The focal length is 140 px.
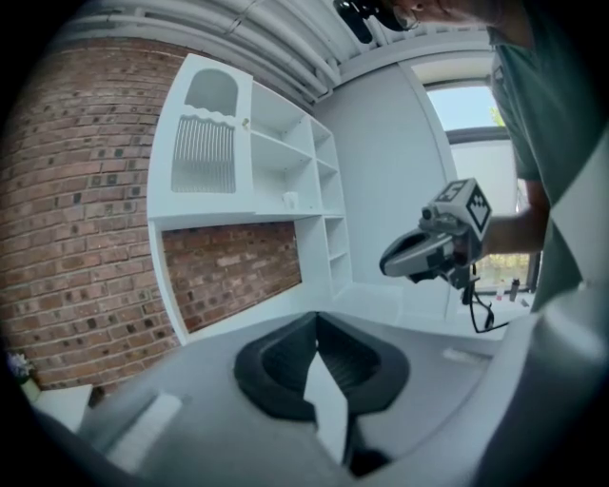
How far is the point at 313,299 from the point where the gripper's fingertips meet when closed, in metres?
0.786

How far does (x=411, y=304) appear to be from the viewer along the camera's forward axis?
97.6 cm

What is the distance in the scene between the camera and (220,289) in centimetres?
60.3

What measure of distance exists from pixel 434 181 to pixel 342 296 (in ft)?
3.433

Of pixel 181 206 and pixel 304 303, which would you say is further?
pixel 304 303

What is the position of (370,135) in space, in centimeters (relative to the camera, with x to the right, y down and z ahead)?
(51.9, -91.6, 100.8)

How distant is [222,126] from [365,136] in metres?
1.165

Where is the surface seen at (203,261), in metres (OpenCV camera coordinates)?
(-0.476, 0.084, 0.553)

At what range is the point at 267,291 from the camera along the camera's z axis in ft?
2.668

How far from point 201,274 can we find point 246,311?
10.81 inches

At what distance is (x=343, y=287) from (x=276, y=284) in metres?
0.449

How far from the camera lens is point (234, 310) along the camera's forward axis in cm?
64.4

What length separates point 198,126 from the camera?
286mm

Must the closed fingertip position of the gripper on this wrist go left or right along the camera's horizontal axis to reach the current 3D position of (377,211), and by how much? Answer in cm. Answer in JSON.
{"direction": "right", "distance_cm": 53.3}

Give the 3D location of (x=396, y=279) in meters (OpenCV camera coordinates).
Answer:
(0.696, 0.298, 1.038)

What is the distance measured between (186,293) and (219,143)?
23.45 inches

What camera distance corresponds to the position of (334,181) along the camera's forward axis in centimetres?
96.0

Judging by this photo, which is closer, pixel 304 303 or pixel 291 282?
pixel 304 303

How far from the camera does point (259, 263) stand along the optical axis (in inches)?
30.88

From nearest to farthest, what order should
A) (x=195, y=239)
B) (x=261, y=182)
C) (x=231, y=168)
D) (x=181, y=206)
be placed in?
(x=181, y=206) < (x=231, y=168) < (x=195, y=239) < (x=261, y=182)

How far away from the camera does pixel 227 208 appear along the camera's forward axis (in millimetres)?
365

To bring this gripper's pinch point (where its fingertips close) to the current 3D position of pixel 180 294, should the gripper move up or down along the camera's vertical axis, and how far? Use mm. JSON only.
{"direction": "down", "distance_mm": 165}

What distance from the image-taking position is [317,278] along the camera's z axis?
2.760 ft

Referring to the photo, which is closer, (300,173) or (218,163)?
(218,163)

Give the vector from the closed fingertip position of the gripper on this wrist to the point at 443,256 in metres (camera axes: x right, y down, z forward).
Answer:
(0.165, -0.035, 0.035)

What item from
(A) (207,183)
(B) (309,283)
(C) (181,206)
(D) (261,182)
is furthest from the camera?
(B) (309,283)

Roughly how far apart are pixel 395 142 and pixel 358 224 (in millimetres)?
749
